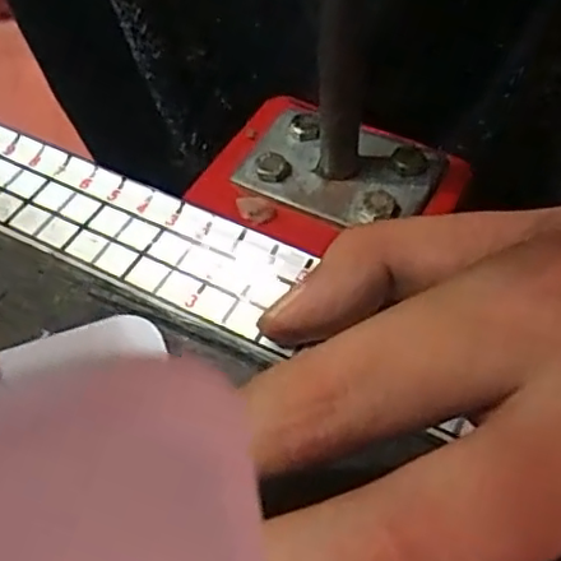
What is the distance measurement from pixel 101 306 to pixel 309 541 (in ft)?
0.33

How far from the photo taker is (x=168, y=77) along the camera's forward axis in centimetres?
27.5

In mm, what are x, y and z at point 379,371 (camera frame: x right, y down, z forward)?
(15, 14, 113)

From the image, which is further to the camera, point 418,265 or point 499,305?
point 418,265

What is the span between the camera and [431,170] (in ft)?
0.77

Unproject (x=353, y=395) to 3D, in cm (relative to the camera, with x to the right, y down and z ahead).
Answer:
(1.1, 1.8, 11.3)

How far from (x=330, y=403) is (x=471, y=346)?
0.075 ft

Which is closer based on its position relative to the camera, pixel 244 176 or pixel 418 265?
pixel 418 265

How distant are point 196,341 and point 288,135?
0.10 metres

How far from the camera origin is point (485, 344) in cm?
11.3

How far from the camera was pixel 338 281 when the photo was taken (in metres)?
0.16

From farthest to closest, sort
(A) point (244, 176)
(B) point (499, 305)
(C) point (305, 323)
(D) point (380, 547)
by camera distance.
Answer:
(A) point (244, 176) > (C) point (305, 323) > (B) point (499, 305) > (D) point (380, 547)

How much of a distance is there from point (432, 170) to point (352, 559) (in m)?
0.16

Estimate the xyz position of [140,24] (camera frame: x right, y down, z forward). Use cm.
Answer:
(-4.9, -8.9, 26.0)

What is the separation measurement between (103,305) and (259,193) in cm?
6.9

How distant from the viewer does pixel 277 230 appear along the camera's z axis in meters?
0.23

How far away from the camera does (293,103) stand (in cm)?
25.6

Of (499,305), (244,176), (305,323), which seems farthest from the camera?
(244,176)

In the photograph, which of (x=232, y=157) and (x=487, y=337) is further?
(x=232, y=157)

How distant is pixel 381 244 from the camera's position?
0.536ft

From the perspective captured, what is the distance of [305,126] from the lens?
0.811 ft

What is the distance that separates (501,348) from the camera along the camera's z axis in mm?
112
